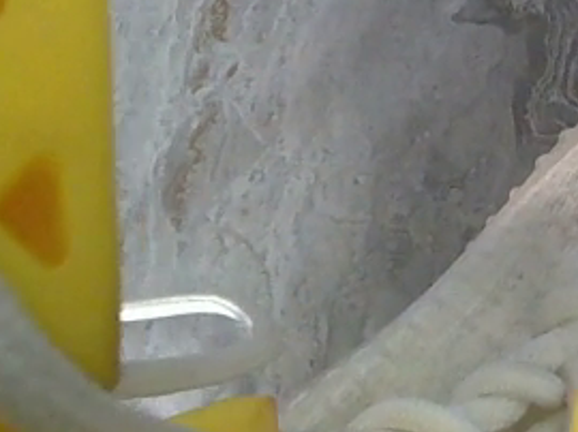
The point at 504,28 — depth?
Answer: Roughly 20.4 centimeters from the viewpoint.
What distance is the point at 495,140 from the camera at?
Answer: Approximately 19.6 centimeters.
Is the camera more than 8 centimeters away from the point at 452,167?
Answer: Yes
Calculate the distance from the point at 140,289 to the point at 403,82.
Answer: Around 8.4 centimeters, point to point.
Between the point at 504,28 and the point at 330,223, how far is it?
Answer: About 6.6 centimeters, straight-line.
